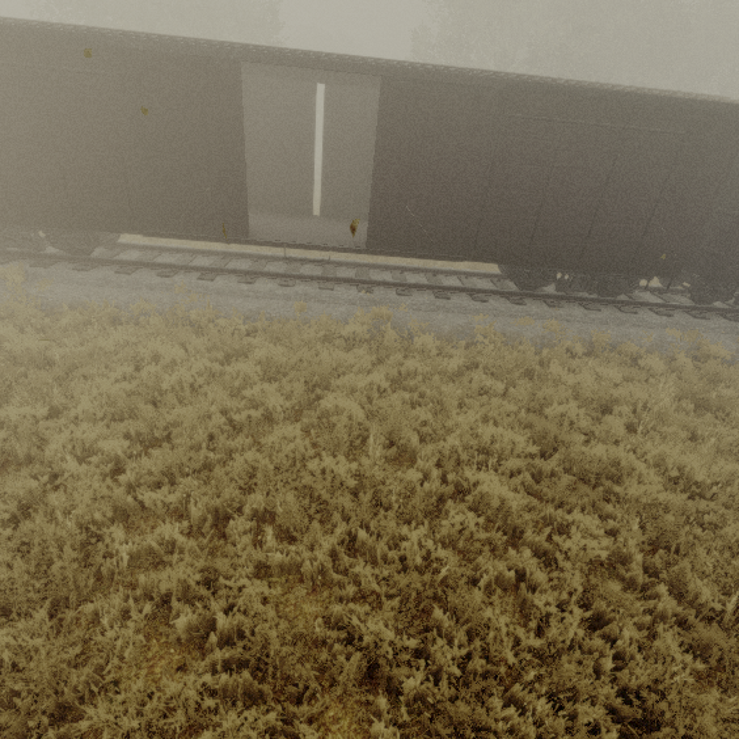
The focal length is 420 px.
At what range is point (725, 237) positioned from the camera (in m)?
10.7

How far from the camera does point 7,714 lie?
3000 mm

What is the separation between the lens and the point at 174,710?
139 inches

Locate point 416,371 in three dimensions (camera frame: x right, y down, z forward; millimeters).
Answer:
(950, 40, 8665)

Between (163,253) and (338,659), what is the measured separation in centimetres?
1218

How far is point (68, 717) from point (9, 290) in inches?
369

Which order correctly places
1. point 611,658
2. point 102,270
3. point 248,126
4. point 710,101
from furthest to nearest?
point 248,126 → point 102,270 → point 710,101 → point 611,658

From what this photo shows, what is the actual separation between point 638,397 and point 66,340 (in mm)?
10812

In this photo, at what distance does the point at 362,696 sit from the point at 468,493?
315cm

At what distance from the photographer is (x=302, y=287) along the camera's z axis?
11.0 meters

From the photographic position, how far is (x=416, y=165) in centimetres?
924

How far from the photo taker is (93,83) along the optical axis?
8263 millimetres

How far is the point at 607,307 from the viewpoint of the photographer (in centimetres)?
1191

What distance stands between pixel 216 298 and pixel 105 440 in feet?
17.4

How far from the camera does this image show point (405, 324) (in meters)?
10.0

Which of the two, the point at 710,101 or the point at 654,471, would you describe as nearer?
the point at 654,471

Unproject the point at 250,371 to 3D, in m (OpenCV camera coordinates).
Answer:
(-2.12, 0.03, 7.43)

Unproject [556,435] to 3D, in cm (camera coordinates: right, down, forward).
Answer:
(293, 104, 664)

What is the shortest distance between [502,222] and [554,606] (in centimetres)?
814

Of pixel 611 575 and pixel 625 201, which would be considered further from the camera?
pixel 625 201

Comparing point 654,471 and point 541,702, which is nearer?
point 541,702

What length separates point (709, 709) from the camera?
11.2 feet

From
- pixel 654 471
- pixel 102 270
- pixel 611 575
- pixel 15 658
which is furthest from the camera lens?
pixel 102 270
